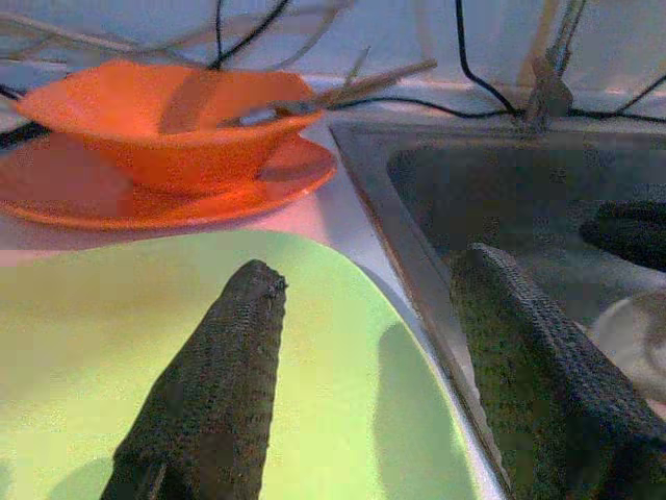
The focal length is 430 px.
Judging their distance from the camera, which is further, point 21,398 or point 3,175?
point 3,175

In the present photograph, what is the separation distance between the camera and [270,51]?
1.459ft

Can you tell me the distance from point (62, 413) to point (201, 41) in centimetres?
38.6

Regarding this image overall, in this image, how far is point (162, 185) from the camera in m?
0.259

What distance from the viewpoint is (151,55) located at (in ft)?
1.375

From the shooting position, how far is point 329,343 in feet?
0.558

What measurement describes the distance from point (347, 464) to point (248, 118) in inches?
8.74

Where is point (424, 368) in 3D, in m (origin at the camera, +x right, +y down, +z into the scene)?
(0.032, 0.044, 0.152)

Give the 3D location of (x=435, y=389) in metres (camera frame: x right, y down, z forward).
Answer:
(0.035, 0.049, 0.145)

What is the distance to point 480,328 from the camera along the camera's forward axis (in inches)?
3.42

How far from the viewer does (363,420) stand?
0.142 m

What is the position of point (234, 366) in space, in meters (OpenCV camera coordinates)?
(-0.016, 0.019, 0.067)

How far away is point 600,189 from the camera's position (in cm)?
49.7

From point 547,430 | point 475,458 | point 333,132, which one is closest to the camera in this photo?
point 547,430

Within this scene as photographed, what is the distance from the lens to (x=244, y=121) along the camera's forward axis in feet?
0.915

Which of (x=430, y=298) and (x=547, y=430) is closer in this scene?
(x=547, y=430)

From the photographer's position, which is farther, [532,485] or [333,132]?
[333,132]

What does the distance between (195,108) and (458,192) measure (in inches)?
11.08

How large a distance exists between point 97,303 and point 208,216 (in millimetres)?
81

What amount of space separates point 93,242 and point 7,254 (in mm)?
38

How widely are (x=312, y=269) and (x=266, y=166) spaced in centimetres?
14.6

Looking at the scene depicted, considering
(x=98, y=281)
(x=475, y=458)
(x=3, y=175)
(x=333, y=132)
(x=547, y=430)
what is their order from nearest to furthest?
(x=547, y=430)
(x=475, y=458)
(x=98, y=281)
(x=3, y=175)
(x=333, y=132)

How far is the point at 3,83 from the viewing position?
40.4 cm
